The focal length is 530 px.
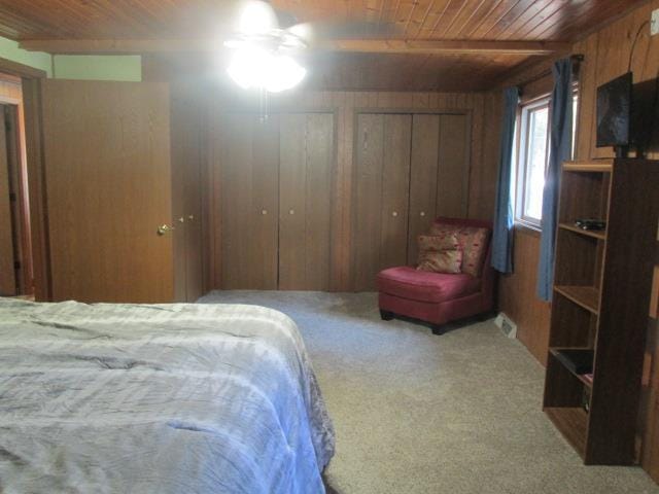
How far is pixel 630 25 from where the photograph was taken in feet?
8.74

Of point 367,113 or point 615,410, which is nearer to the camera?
point 615,410

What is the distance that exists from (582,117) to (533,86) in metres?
0.97

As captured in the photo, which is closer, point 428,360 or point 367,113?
point 428,360

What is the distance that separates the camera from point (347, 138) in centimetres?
542

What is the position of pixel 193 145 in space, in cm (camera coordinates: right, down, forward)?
(-125, -93, 482)

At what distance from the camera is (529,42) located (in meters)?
3.33

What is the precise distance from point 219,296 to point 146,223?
6.05 ft

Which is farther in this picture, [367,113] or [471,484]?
[367,113]

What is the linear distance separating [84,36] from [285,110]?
2386 mm

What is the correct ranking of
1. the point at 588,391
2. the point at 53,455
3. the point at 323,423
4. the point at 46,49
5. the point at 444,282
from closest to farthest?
1. the point at 53,455
2. the point at 323,423
3. the point at 588,391
4. the point at 46,49
5. the point at 444,282

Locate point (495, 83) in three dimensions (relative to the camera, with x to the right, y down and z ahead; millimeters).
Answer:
(1515, -1487, 4816)

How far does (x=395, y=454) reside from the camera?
98.0 inches

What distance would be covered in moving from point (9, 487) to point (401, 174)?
477 centimetres

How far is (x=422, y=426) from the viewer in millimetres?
2750

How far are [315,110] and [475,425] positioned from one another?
362 cm

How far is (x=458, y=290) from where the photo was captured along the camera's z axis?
4340mm

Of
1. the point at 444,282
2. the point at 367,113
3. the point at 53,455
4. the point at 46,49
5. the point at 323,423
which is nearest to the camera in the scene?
the point at 53,455

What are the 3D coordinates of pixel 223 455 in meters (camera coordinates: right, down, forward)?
(-0.24, 0.48, 1.22)

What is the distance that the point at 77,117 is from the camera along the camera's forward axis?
11.6 ft

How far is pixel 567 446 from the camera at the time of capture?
102 inches

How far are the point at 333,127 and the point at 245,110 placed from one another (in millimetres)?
914

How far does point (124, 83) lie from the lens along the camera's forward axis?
3.52 meters
